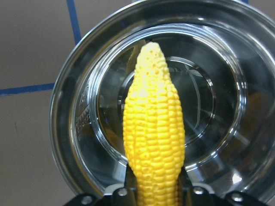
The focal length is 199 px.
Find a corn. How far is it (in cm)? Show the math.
Position in the image: (155, 128)
Opposite edges: (123, 125), (183, 123)
Apparent size = √((183 - 123)² + (125 - 123)²) = 60 px
Physical size ≈ 4.1 cm
Distance from the camera = focal length × physical size / apparent size = 199 × 4.1 / 60 = 13.6 cm
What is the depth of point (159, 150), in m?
0.126
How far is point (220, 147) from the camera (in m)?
0.273
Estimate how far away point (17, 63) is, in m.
0.292
